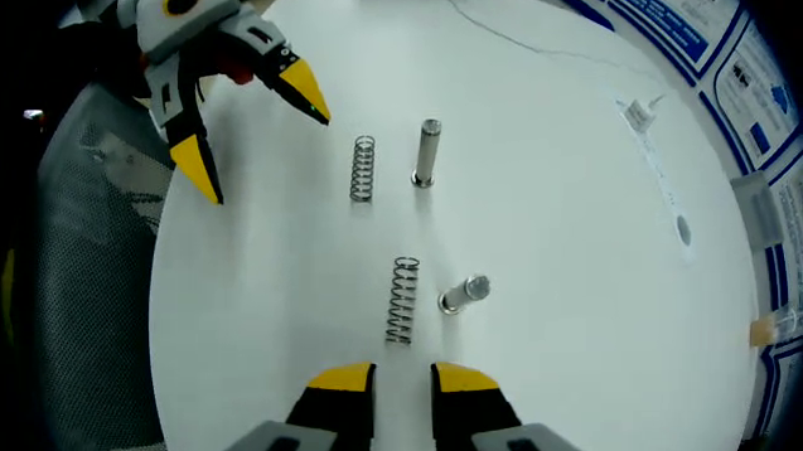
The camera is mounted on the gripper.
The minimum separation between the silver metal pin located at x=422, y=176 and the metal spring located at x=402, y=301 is 0.05m.
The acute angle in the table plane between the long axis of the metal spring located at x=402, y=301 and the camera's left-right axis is 83 deg.
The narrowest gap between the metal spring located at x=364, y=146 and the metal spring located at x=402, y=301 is 0.05m.
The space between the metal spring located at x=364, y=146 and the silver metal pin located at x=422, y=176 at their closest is 0.03m.
